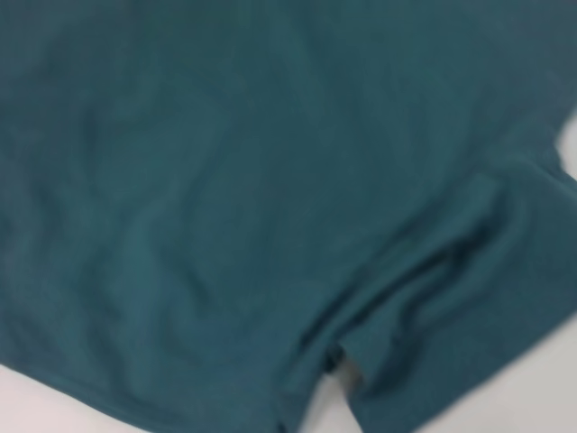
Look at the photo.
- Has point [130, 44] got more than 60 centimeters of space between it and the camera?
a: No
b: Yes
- a
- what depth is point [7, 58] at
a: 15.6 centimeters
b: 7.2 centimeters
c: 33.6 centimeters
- c
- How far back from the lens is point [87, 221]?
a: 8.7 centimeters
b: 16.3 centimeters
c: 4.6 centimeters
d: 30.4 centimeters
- d
